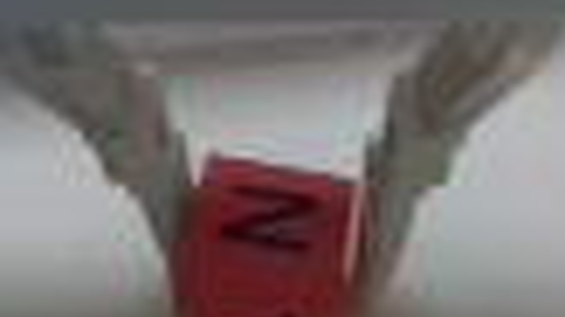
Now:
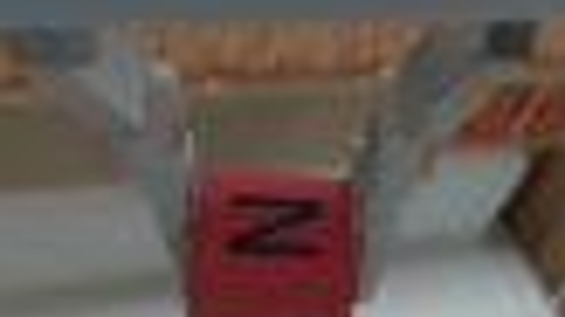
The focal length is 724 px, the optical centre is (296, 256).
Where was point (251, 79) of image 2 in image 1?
out of view
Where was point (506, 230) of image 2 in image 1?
out of view
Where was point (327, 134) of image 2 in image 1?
out of view
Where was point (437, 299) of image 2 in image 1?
out of view
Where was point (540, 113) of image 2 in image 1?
out of view
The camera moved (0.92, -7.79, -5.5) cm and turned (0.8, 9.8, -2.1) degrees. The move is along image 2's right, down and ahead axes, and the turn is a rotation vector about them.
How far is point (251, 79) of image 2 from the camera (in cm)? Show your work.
Match in image 1: out of view, so can't triangulate
Depth by eye ≈ 21.6 cm
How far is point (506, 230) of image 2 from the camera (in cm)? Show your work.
Match in image 1: out of view, so can't triangulate
Depth by eye ≈ 35.5 cm
